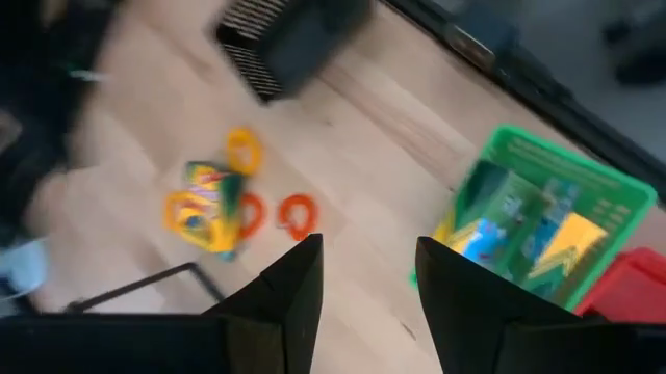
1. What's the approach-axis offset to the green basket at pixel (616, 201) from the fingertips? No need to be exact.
Roughly 12 cm ahead of the tips.
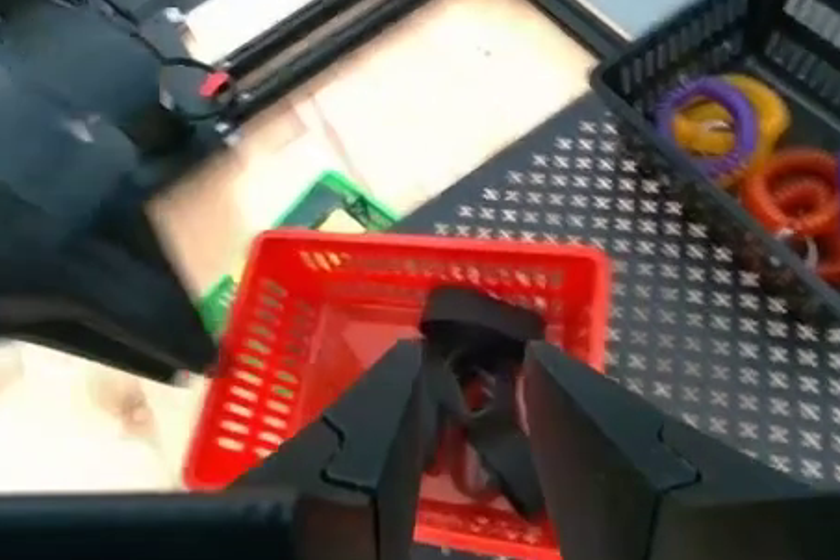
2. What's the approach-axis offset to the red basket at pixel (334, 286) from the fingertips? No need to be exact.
Roughly 17 cm ahead of the tips.
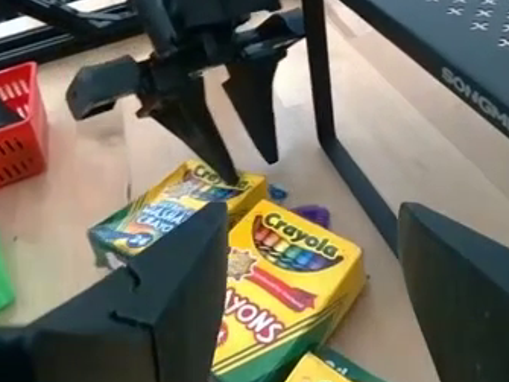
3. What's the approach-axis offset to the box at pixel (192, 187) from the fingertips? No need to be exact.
Roughly 20 cm ahead of the tips.
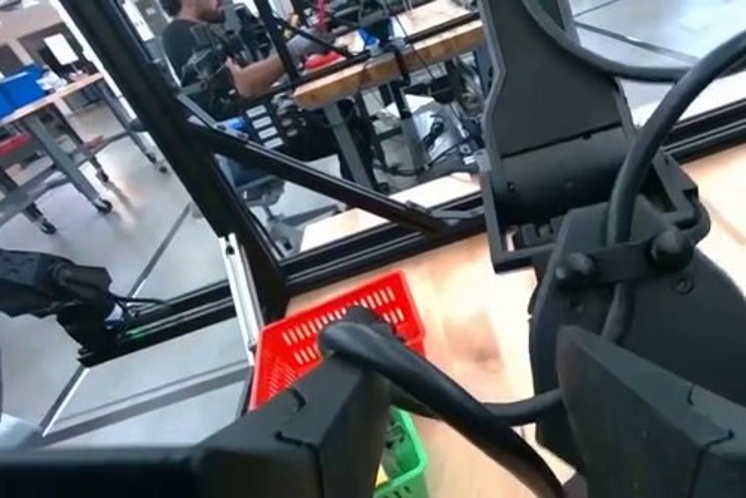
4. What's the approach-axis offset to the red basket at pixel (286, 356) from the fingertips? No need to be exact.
Roughly 32 cm ahead of the tips.
